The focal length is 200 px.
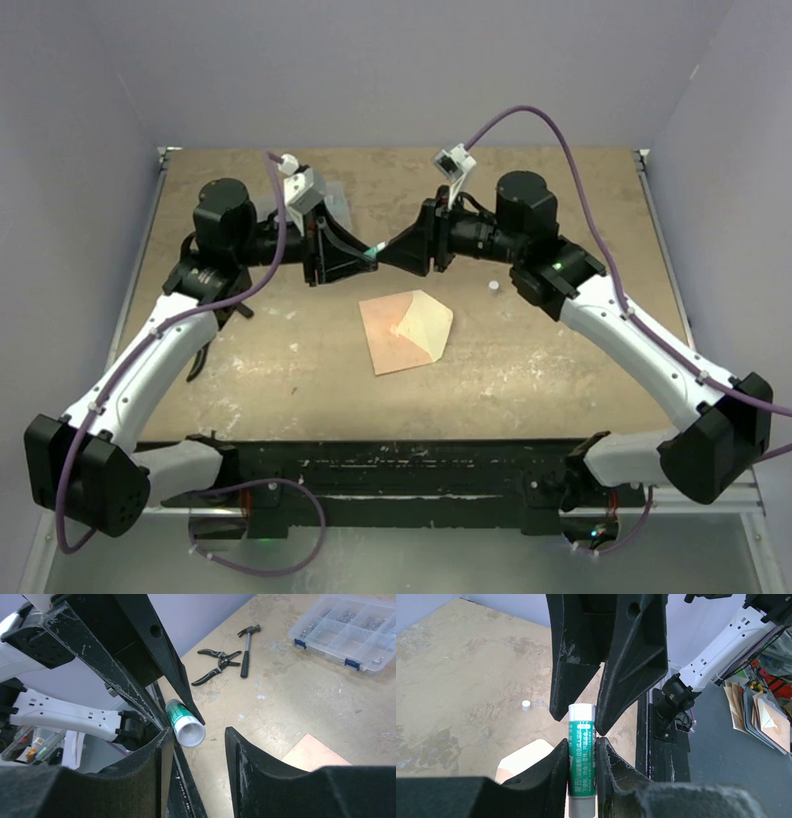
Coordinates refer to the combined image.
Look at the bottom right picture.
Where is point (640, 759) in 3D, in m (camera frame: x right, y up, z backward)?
(0.113, -0.134, -0.519)

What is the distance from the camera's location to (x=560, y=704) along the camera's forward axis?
0.155 meters

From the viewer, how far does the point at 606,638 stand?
6.75 inches

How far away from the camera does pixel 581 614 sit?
15.7cm

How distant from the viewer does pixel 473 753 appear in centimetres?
41.5

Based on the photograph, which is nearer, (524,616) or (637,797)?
(637,797)

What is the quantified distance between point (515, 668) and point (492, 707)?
15.2 centimetres

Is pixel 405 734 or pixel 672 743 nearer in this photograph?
pixel 405 734

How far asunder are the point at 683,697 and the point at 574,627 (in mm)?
451

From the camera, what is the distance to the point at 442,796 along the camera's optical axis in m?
0.032

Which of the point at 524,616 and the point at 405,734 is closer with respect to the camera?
the point at 405,734

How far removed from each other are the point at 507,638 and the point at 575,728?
0.635 meters

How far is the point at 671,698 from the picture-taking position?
55.2cm

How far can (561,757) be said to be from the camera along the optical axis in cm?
10.1

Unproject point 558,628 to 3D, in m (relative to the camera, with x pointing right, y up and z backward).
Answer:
(-0.029, 0.059, -0.149)

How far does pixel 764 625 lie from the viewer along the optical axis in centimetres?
38.2

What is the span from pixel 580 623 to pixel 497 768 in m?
0.370
